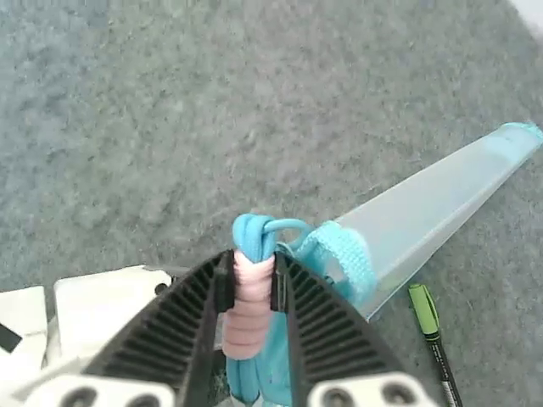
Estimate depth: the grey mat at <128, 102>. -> Approximately 30.0 cm.
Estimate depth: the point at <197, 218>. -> Approximately 30.0 cm.
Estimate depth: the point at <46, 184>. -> Approximately 28.6 cm.
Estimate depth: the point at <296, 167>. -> Approximately 31.5 cm.
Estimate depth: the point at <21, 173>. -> Approximately 28.4 cm.
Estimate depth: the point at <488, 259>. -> Approximately 33.6 cm.
